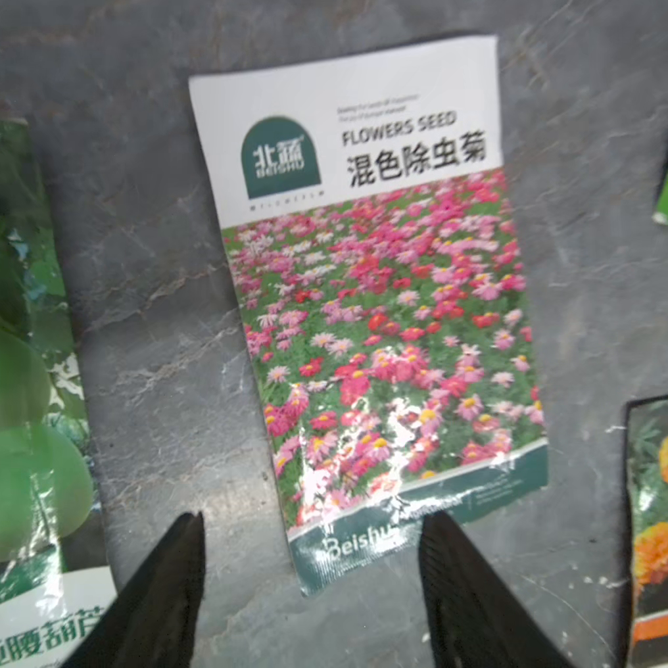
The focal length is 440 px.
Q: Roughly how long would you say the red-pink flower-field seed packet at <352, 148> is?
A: 172 millimetres
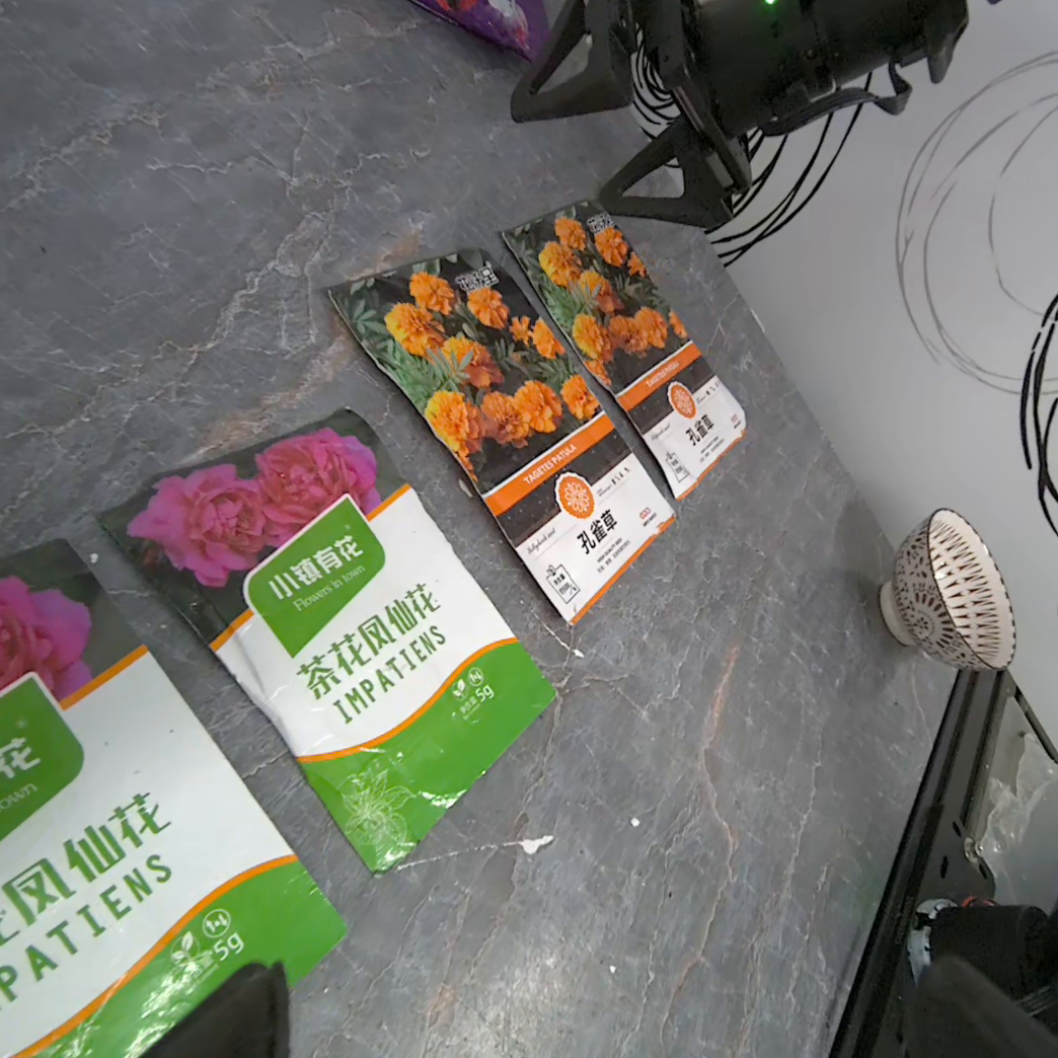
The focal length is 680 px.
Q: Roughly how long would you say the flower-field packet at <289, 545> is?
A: 147 millimetres
